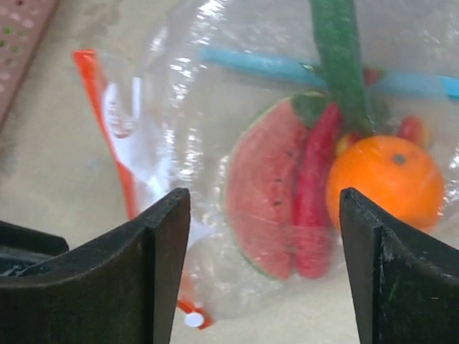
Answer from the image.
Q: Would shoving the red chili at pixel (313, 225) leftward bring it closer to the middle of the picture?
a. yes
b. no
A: a.
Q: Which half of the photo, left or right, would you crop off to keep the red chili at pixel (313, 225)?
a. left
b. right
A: a.
